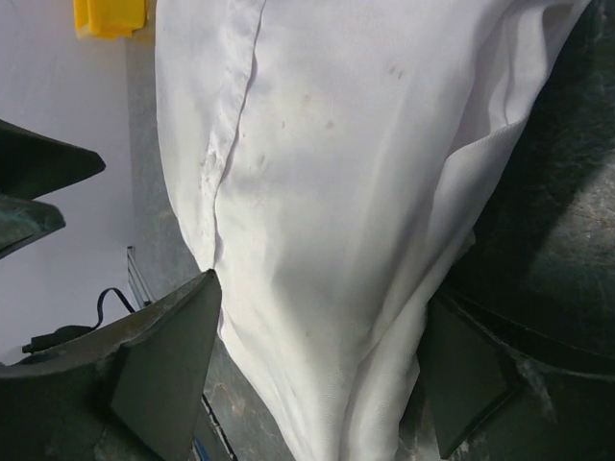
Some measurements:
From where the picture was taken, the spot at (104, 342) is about 8.5 cm away.
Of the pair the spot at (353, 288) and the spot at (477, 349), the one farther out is the spot at (353, 288).
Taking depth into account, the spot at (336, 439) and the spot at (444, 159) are 10.3 cm apart.
